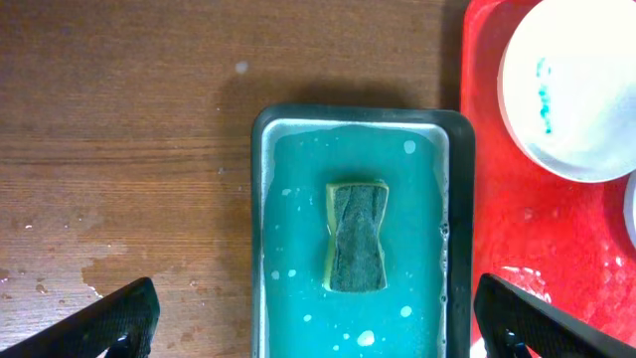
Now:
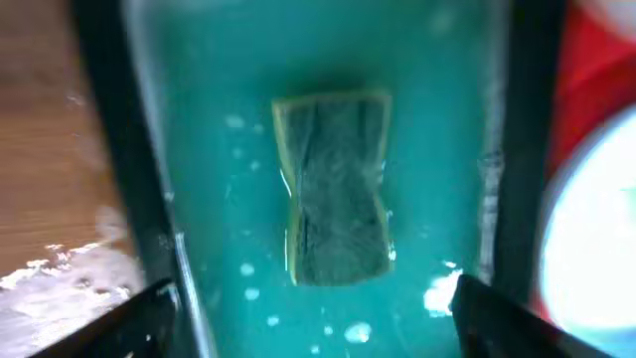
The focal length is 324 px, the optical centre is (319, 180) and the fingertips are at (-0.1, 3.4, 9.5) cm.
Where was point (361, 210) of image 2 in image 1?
[370, 247]
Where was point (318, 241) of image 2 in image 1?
[345, 263]
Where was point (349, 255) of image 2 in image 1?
[363, 273]
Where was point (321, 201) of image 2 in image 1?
[349, 239]
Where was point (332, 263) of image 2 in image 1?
[352, 277]
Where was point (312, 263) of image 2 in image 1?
[340, 276]
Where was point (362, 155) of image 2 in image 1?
[373, 216]
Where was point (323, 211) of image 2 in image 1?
[350, 245]
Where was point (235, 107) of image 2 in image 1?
[304, 185]
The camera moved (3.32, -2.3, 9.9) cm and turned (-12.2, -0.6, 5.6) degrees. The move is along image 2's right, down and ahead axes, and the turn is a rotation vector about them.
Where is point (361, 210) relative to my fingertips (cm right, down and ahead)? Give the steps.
Match in image 1: (370, 247)
Lens distortion: small
With the camera's turn undone = (370, 247) rotated by (12.2, 0.6, -5.6) degrees = (375, 172)
Parallax in y = 172 − 210 = -38 px
Pixels from centre = 172 − 180 = -8 px
Depth = (focal length × move down − pixels from centre × move ahead) ÷ parallax = (324 × (-2.3) − (-8) × 9.9) ÷ (-38) = (-745.2 − (-79.2)) ÷ (-38) = -666 ÷ (-38) = 17.5 cm
Right of the camera = (x − centre x) × depth ÷ focal length = (361 − 319) × 17.5 ÷ 324 = 2.3 cm
Down from the camera = (y − centre y) × depth ÷ focal length = (210 − 180) × 17.5 ÷ 324 = 1.6 cm
From the fingertips = (right, down, depth) − fingertips = (2.3, 1.6, 17.5) − (-0.1, 3.4, 9.5) = (2.4, -1.8, 8.0) cm
Between the fingers? no
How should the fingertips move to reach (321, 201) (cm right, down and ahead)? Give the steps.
Match in image 1: (349, 239)
Lens distortion: small
With the camera's turn undone = (349, 239) rotated by (12.2, 0.6, -5.6) degrees = (354, 166)
Parallax in y = 166 − 201 = -35 px
Pixels from centre = 166 − 180 = -14 px
Depth = (focal length × move down − pixels from centre × move ahead) ÷ parallax = (324 × (-2.3) − (-14) × 9.9) ÷ (-35) = (-745.2 − (-138.6)) ÷ (-35) = -606.6 ÷ (-35) = 17.3 cm
Right of the camera = (x − centre x) × depth ÷ focal length = (321 − 319) × 17.3 ÷ 324 = 0.1 cm
Down from the camera = (y − centre y) × depth ÷ focal length = (201 − 180) × 17.3 ÷ 324 = 1.1 cm
From the fingertips = (right, down, depth) − fingertips = (0.1, 1.1, 17.3) − (-0.1, 3.4, 9.5) = (0.2, -2.3, 7.8) cm
Between the fingers? no
